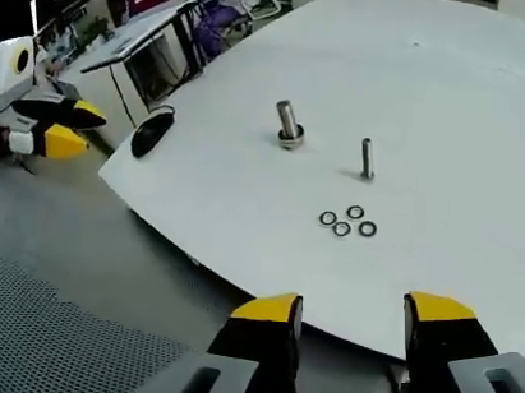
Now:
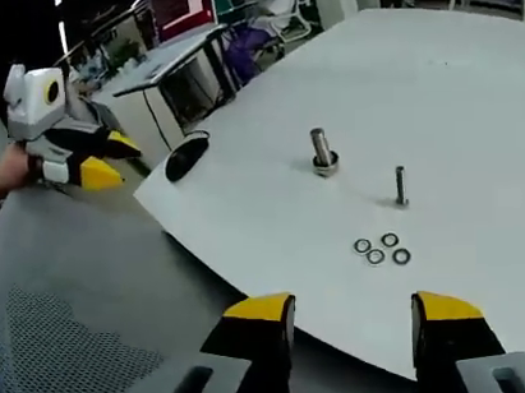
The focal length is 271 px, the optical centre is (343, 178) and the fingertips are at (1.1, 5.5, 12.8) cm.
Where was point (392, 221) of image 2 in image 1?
[358, 193]
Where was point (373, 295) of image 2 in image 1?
[340, 268]
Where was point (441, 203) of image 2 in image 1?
[407, 177]
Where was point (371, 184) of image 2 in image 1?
[336, 156]
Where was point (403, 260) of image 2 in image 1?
[370, 232]
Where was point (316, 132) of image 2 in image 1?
[282, 104]
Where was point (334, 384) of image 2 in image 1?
[305, 359]
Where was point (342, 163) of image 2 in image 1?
[308, 137]
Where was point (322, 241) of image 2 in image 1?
[287, 214]
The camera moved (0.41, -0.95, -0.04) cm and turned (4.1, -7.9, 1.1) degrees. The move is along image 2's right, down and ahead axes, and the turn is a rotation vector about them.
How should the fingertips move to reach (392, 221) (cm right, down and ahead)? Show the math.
In image 1: (358, 193)
Lens distortion: small
With the camera's turn undone = (358, 193) rotated by (-4.1, 7.9, -1.1) degrees = (397, 212)
Shift in y = 212 − 221 = -9 px, too small to triangulate
Estimated depth ≈ 30.2 cm
Right of the camera ≈ 5.6 cm
Down from the camera ≈ 4.9 cm
From the fingertips = (right, down, depth) − fingertips = (5.6, 4.9, 30.2) − (1.1, 5.5, 12.8) = (4.5, -0.6, 17.4) cm
Between the fingers? no
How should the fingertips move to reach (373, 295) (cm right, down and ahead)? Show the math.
In image 1: (340, 268)
Lens distortion: small
With the camera's turn undone = (340, 268) rotated by (-4.1, 7.9, -1.1) degrees = (380, 291)
Shift in x = 380 − 373 = 7 px, too small to triangulate
Estimated depth ≈ 24.7 cm
Right of the camera ≈ 3.0 cm
Down from the camera ≈ 11.5 cm
From the fingertips = (right, down, depth) − fingertips = (3.0, 11.5, 24.7) − (1.1, 5.5, 12.8) = (1.9, 6.0, 11.9) cm
Between the fingers? no
